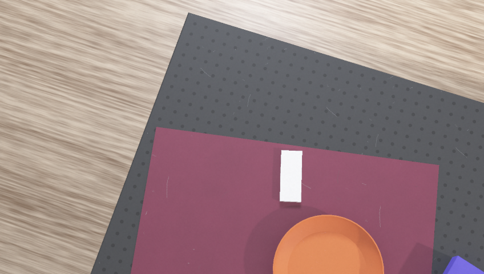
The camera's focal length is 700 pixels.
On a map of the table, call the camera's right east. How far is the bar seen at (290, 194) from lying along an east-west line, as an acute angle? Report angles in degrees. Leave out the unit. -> 87
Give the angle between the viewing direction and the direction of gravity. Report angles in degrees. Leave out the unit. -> 14
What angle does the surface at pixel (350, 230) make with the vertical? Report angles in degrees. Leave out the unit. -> 57
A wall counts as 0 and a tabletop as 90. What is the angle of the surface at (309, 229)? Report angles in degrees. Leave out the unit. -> 61
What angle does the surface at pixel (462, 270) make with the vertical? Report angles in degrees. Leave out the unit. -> 90
